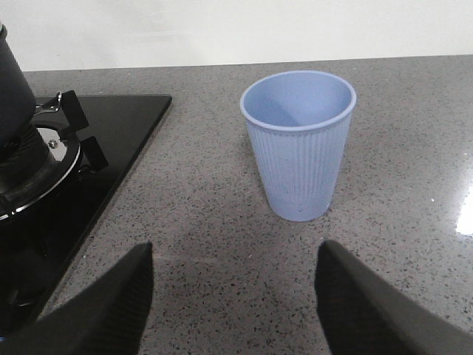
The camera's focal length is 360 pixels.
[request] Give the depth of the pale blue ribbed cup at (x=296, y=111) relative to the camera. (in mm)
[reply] 305
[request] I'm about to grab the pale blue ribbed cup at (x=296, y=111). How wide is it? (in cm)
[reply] 7.1
